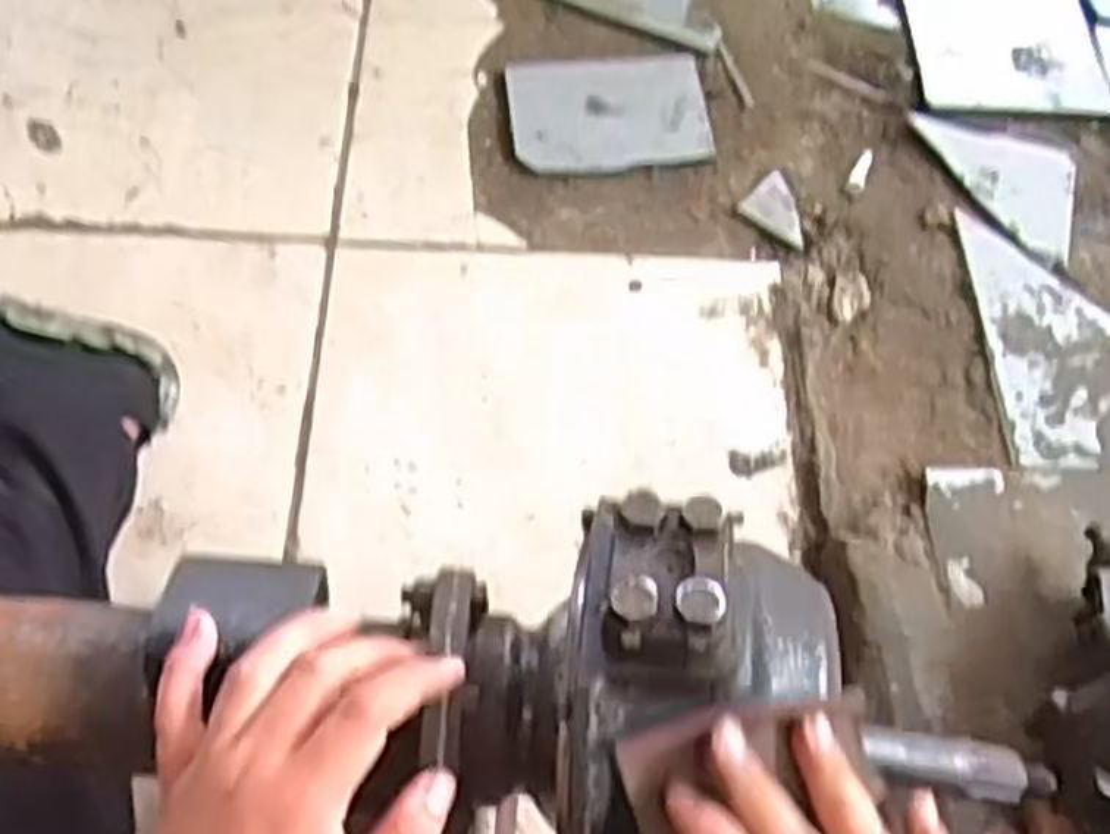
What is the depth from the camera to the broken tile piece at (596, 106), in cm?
110.5
